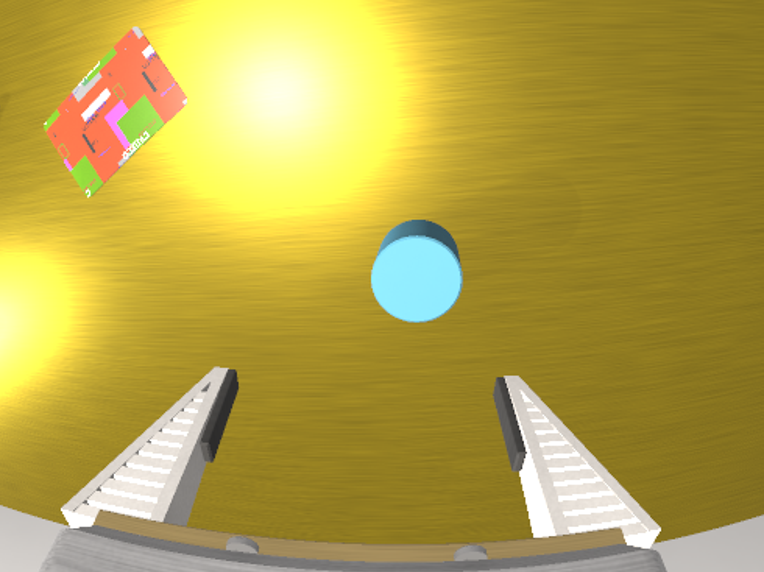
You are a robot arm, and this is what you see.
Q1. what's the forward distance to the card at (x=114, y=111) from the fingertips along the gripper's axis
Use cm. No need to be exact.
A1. 15 cm

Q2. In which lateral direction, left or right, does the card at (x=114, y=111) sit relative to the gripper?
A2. Left

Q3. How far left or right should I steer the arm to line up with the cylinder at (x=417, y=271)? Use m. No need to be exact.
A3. Right by 0.02 m

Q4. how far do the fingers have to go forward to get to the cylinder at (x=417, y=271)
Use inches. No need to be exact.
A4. 4 in

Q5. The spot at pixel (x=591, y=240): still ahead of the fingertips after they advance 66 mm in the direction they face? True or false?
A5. True

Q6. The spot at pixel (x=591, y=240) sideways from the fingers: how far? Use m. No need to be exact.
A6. Right by 0.11 m

